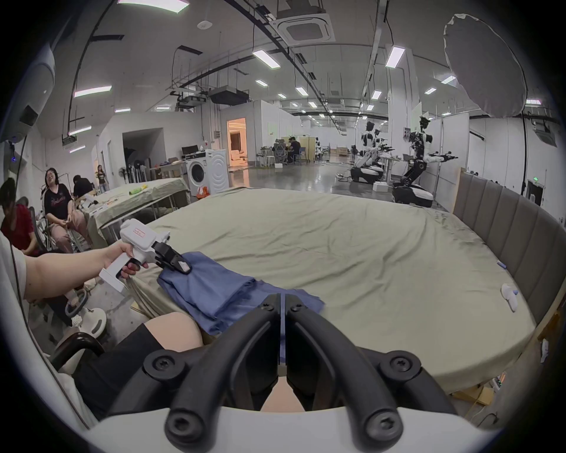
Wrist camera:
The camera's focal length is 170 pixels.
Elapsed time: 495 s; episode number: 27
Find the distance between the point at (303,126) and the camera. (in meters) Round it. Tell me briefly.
Roughly 7.3 m.
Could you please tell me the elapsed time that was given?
The elapsed time given is 495 s.
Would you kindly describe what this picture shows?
A fisheye view of a large indoor workspace shows a person using a white hand-held gripper on a blue cloth lying on a bed with a pale green sheet, with seated people, a washing machine and robotic equipment in the background.
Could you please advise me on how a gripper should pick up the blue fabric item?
Pinch it gently by an edge or fold and lift slowly so that it doesn't bunch up or drag the cover beneath it.
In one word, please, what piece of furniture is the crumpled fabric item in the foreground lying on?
Bed
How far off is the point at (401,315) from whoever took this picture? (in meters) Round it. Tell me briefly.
Looks like 0.3 m.
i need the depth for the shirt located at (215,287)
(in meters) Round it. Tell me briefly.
I'd say 0.4 m.
